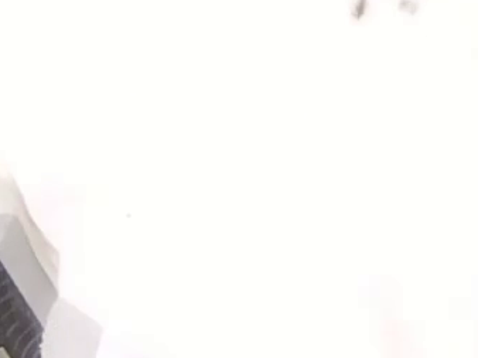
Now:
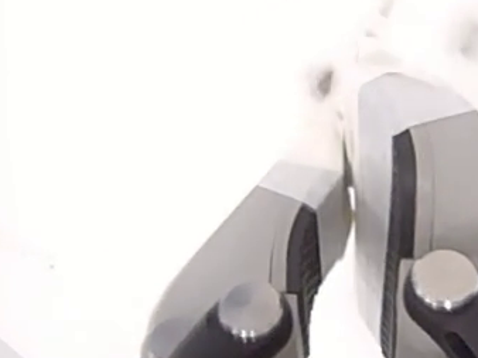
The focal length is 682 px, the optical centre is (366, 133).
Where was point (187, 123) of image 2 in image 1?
[254, 59]
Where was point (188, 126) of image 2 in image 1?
[254, 61]
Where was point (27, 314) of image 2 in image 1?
[102, 267]
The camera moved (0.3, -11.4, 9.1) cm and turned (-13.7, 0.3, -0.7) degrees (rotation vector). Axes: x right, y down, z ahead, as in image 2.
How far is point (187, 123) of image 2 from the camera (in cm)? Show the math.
In image 1: (254, 59)
Lens distortion: small
Without the rotation = (254, 59) rotated by (13.7, -0.3, 0.7) degrees = (246, -115)
Shift in y = -115 - 123 = -238 px
Pixels from centre = -115 - 133 = -248 px
Depth = (focal length * move down - pixels from centre * move ahead) / shift = (682 * (-11.4) - (-248) * 9.1) / (-238) = (-7774.8 - (-2256.8)) / (-238) = -5518 / (-238) = 23.2 cm
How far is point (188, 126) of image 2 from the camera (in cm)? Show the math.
In image 1: (254, 61)
Lens distortion: small
Without the rotation = (254, 61) rotated by (13.7, -0.3, 0.7) degrees = (246, -113)
Shift in y = -113 - 126 = -239 px
Pixels from centre = -113 - 133 = -246 px
Depth = (focal length * move down - pixels from centre * move ahead) / shift = (682 * (-11.4) - (-246) * 9.1) / (-239) = (-7774.8 - (-2238.6)) / (-239) = -5536.2 / (-239) = 23.2 cm
